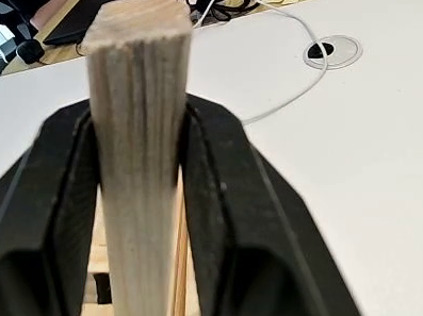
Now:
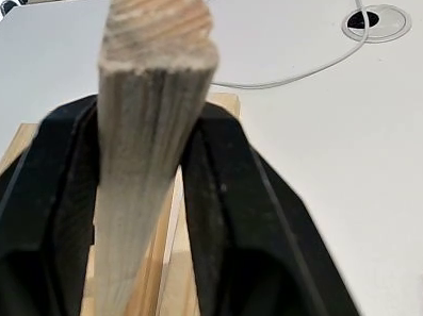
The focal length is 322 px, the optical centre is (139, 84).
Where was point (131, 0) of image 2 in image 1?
moved
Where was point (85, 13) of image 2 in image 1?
[62, 76]
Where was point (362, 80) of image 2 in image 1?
[333, 103]
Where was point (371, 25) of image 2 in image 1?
[328, 54]
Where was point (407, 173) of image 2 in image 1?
[396, 184]
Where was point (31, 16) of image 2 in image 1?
[7, 86]
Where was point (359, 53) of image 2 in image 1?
[324, 80]
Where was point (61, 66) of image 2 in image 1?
hidden
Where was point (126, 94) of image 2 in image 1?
moved
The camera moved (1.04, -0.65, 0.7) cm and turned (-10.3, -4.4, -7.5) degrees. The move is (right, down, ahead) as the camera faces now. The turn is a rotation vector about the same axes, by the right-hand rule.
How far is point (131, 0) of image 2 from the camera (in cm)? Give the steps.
Same point in image 1: it moved, so can't triangulate
Depth ≈ 7.8 cm
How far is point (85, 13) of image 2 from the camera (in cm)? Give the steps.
Same point in image 1: (62, 76)
Lens distortion: small
With the camera's turn undone = (62, 76) rotated by (10.3, 4.4, 7.5) degrees = (92, 9)
Parallax in x = 92 - 85 = 7 px, too small to triangulate
Depth ≈ 60.4 cm
